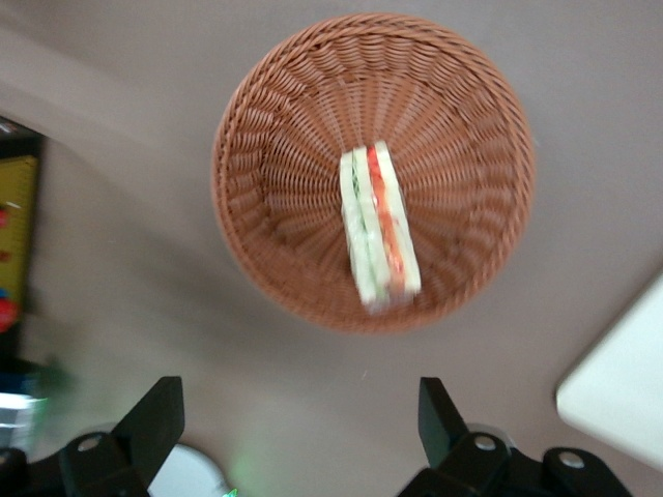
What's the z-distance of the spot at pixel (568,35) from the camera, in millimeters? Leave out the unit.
351
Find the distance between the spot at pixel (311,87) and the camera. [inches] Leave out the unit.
15.1
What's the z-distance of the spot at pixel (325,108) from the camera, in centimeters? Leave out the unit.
38.7
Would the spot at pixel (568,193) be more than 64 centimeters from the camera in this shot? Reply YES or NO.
NO
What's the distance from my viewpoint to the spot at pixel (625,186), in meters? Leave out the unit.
0.390
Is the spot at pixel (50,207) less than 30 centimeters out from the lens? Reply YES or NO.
NO
